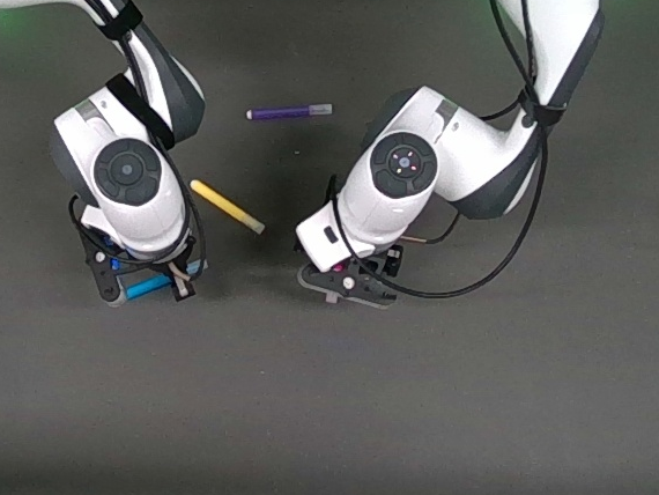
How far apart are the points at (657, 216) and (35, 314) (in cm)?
90.9
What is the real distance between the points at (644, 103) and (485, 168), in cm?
52.1
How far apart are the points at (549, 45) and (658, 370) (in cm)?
54.6
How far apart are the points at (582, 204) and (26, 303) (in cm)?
82.4
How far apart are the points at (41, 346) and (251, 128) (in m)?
0.45
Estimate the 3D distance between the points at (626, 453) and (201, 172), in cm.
69.7
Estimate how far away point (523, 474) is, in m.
0.98
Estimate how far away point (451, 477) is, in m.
0.98
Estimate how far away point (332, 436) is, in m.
1.01
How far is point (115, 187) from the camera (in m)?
0.74
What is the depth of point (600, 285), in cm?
106.0
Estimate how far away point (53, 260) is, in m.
1.11
